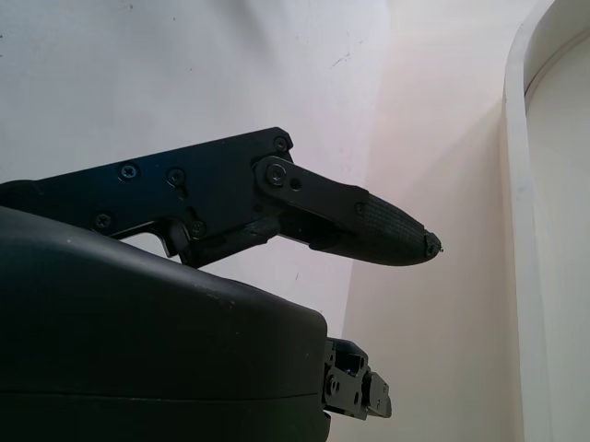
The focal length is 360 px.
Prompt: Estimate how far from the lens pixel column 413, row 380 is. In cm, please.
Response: 46.7 cm

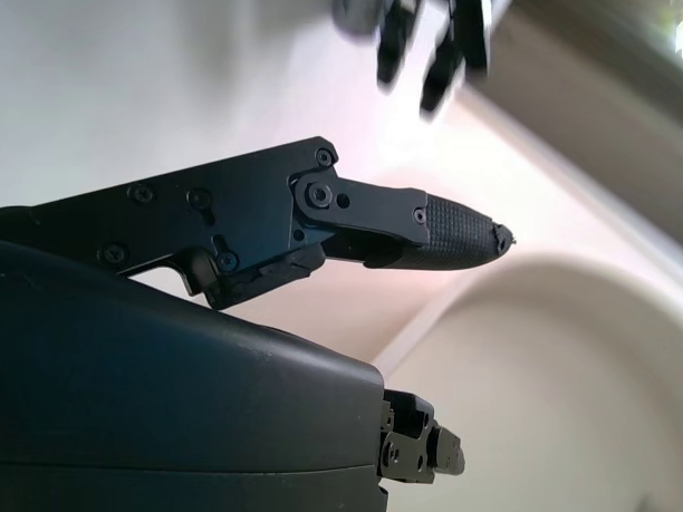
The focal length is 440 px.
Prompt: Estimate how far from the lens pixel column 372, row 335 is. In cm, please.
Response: 61.7 cm

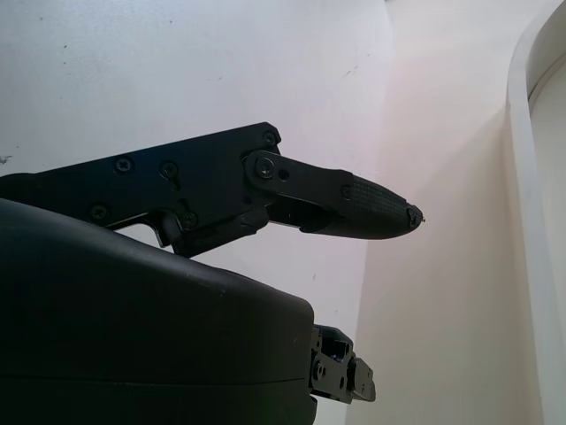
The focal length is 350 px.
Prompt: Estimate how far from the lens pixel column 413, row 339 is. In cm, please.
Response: 47.4 cm

